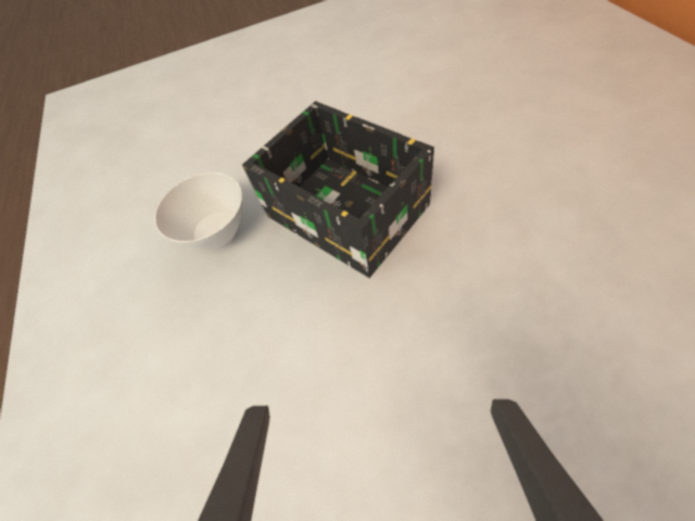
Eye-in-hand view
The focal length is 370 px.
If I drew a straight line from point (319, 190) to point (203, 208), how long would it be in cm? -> 12.8 centimetres
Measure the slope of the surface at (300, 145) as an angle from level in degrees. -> 90°
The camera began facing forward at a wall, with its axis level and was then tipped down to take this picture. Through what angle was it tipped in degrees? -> 57°
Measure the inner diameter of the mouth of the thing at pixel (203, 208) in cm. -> 8.6 centimetres
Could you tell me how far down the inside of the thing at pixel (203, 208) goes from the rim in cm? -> 3.9 centimetres
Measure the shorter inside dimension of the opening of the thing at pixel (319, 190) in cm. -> 8.9 centimetres
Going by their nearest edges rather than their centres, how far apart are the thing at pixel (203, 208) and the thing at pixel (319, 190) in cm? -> 1.2 centimetres
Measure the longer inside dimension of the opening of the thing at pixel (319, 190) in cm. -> 12.2 centimetres
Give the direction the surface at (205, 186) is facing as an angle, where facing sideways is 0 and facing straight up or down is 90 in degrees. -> 24°
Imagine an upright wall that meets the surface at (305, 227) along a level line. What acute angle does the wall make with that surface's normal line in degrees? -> 90°
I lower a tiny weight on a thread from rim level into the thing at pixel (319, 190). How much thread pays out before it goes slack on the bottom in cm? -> 6.8 centimetres
